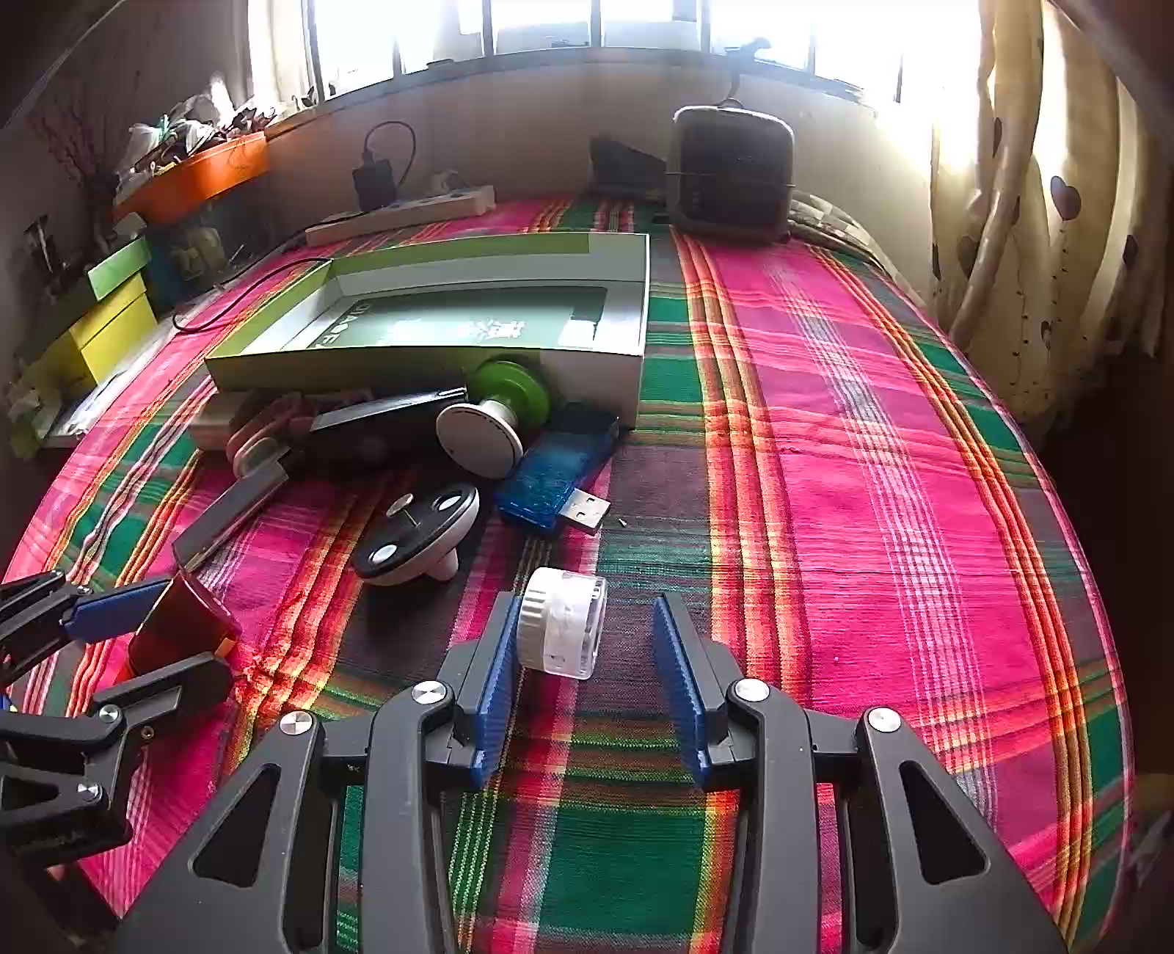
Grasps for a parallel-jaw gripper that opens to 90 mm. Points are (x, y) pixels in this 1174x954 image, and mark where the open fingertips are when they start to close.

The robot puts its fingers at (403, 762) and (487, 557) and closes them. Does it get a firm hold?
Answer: No

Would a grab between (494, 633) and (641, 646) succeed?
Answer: Yes

